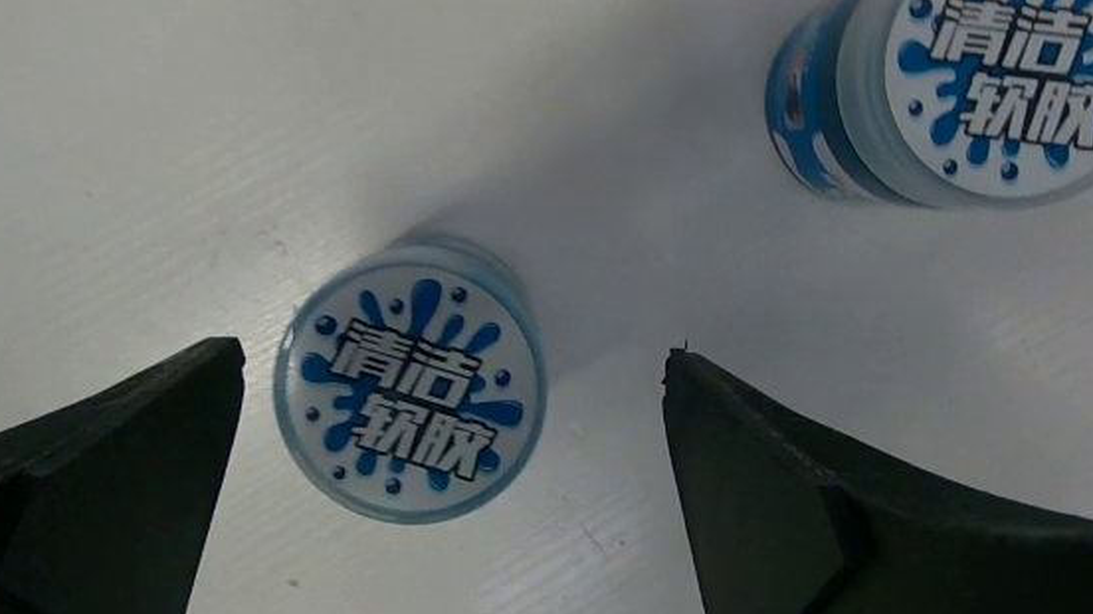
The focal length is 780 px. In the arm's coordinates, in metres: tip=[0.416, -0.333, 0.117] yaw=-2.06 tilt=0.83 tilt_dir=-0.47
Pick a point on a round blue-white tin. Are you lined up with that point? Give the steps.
Round blue-white tin: at (410, 367)
Going straight down, the gripper lands at: (454, 343)
Error right in the picture ≈ -0.010 m
Error up in the picture ≈ -0.005 m
Picture right, in the arm's axes = (cos(yaw), sin(yaw)) = (cos(-2.06), sin(-2.06)) = (-0.470, -0.883)
Picture up, in the arm's axes = (-sin(yaw), cos(yaw)) = (0.883, -0.470)
Move = error right × picture right + error up × picture up = -0.010 × (-0.470, -0.883) + (-0.005) × (0.883, -0.470) = (0.000, 0.011) m
Target = tip + move = (0.416, -0.333) + (0.000, 0.011) = (0.416, -0.322) m
Length of the move = √(0.000² + 0.011²) = 0.011 m
Lined up (within 0.02 m)? 0.011 < 0.02, so yes
